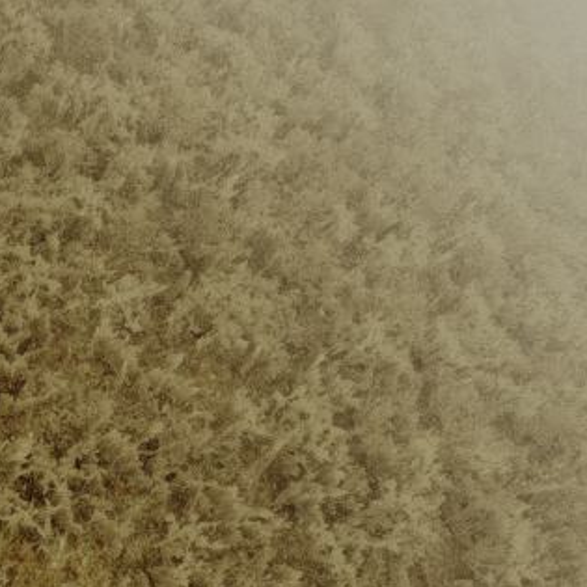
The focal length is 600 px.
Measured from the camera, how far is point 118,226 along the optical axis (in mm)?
4561

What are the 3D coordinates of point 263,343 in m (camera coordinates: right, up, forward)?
(-0.28, -0.40, 5.01)

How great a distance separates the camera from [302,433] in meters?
4.70

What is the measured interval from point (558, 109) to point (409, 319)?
6408 millimetres

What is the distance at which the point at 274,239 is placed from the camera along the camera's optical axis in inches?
230

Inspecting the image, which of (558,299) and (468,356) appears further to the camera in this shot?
(558,299)

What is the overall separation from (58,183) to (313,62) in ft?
14.7

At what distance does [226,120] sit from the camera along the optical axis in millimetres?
6215

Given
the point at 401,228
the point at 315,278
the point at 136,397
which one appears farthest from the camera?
the point at 401,228

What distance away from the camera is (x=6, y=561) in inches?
136

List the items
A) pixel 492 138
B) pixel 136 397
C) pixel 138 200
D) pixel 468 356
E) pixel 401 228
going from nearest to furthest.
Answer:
pixel 136 397
pixel 138 200
pixel 468 356
pixel 401 228
pixel 492 138

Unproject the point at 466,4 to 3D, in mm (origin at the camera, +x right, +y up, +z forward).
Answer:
(3204, 5544, 11782)

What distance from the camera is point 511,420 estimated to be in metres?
6.85

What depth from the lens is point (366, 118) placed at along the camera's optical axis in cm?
728

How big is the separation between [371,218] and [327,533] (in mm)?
3457

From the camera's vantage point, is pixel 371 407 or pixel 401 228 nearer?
pixel 371 407

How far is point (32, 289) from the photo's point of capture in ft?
12.7

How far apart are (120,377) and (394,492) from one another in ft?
7.23

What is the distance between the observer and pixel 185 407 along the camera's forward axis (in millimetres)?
4648

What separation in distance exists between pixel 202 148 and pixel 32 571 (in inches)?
156

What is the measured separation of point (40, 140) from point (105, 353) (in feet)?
6.12

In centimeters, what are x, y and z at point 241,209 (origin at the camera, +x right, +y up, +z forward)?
(-52, 81, 567)

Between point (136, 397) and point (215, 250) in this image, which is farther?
point (215, 250)
